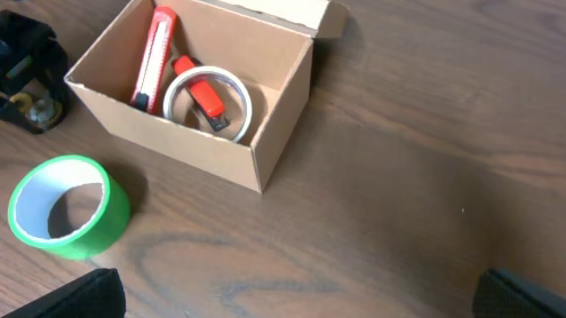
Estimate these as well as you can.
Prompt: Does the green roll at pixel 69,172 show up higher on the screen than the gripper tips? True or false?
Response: true

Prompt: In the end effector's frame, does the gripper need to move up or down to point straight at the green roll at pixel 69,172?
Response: down

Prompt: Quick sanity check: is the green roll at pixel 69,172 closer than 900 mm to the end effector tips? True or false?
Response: true

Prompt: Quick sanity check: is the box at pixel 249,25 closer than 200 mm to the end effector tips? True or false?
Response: false

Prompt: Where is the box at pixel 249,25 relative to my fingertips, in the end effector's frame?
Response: 50 mm to the left, 39 mm up and 331 mm forward

